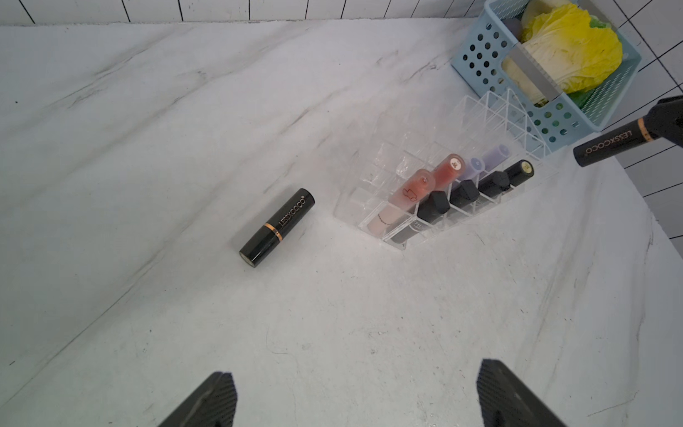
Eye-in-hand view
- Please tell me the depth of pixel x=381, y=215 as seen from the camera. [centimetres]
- 25.2 cm
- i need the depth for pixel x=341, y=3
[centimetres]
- 39.0 cm
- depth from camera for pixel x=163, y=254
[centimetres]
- 21.9 cm
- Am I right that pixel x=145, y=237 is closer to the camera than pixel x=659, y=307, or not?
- yes
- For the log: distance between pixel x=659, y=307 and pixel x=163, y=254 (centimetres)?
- 63.9 cm
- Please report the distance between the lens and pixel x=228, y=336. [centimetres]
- 21.3 cm
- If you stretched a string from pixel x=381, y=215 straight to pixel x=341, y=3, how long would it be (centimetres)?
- 30.5 cm
